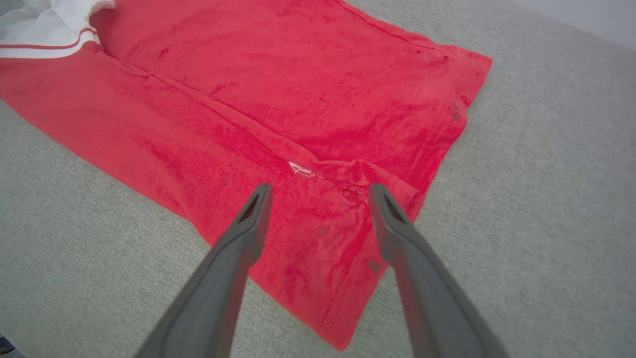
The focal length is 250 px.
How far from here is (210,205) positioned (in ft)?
0.538

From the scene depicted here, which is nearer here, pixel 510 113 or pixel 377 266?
pixel 377 266

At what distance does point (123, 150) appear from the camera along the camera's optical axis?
17.9 cm

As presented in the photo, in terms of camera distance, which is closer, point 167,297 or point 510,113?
point 167,297

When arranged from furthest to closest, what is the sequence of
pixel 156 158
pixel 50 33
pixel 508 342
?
pixel 50 33 > pixel 156 158 > pixel 508 342

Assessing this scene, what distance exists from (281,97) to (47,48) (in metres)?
0.229

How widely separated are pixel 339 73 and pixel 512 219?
16.4 cm

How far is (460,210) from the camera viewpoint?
0.530 feet

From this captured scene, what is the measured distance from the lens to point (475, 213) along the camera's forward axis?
161 mm

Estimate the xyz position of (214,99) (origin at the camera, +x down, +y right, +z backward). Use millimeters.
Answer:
(-59, -79, -188)

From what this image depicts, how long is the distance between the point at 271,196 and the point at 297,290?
3.00 inches

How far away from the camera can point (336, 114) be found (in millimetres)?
183

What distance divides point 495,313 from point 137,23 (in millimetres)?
369

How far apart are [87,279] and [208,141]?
0.126 m

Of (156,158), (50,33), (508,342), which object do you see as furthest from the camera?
(50,33)

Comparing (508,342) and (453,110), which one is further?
(453,110)

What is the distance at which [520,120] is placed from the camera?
7.26 inches

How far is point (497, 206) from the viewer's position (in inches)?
6.40

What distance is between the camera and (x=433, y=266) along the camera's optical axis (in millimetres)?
68

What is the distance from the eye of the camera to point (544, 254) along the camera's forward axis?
0.153m

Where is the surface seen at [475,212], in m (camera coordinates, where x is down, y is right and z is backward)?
(0.024, 0.107, -0.161)

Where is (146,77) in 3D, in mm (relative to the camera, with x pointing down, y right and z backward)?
(-81, -139, -197)

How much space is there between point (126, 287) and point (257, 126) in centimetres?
14.0
